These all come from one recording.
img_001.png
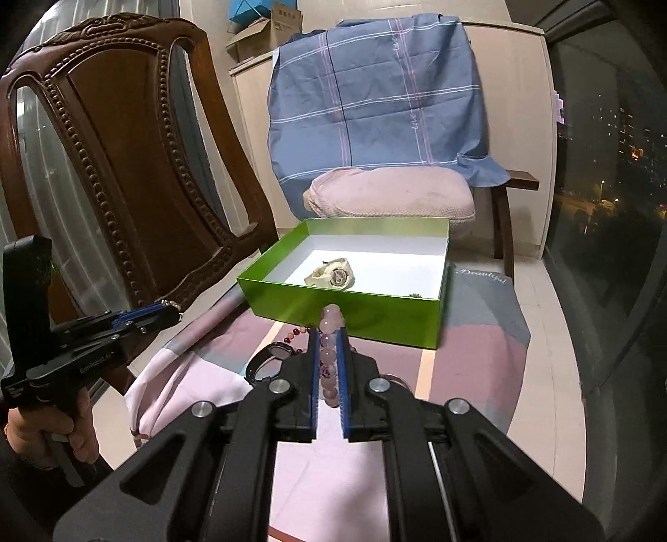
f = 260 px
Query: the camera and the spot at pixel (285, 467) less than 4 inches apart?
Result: no
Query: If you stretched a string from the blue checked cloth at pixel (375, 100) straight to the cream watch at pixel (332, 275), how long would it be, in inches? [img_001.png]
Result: 34.8 inches
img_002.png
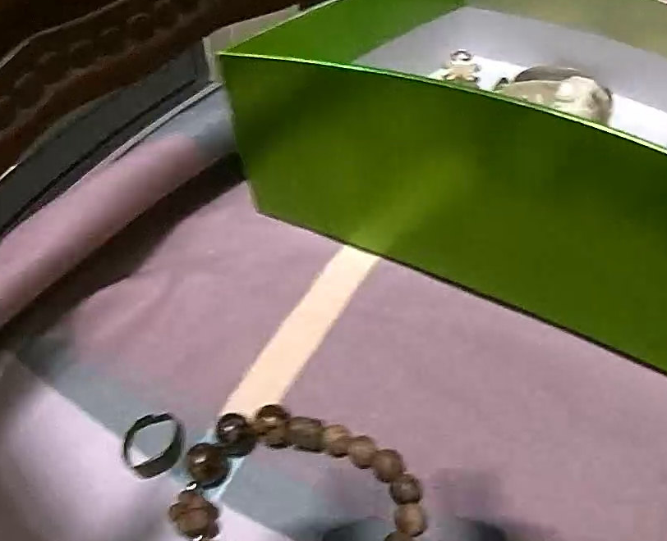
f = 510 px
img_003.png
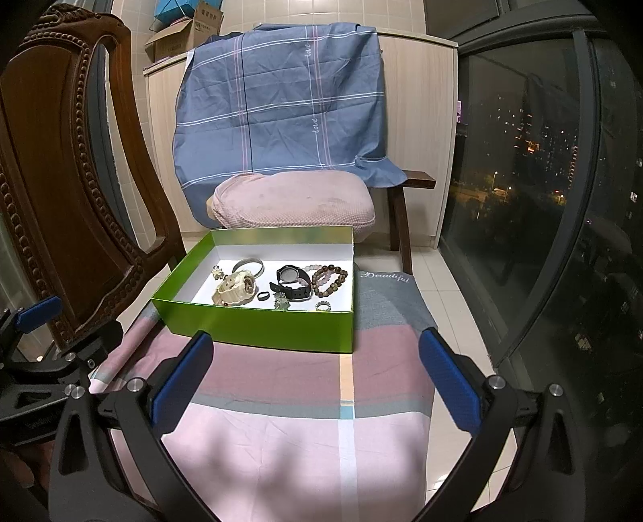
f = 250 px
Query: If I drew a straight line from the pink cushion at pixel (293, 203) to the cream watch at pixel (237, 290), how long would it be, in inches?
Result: 9.3 inches
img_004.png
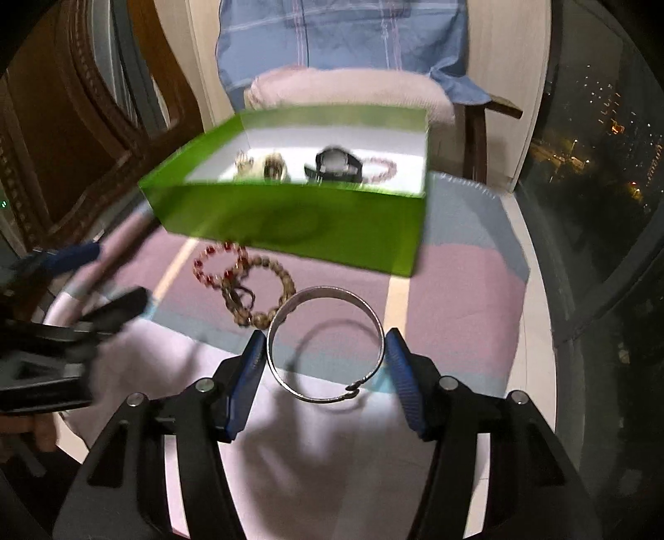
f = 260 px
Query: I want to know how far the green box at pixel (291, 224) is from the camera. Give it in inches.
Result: 7.2 inches
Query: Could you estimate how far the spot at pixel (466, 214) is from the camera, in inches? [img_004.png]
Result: 8.6 inches
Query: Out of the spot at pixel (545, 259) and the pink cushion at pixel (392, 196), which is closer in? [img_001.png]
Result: the pink cushion at pixel (392, 196)
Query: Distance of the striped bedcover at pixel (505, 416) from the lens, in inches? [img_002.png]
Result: 5.2 inches
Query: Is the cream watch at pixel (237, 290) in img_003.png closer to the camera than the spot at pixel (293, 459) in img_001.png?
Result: no
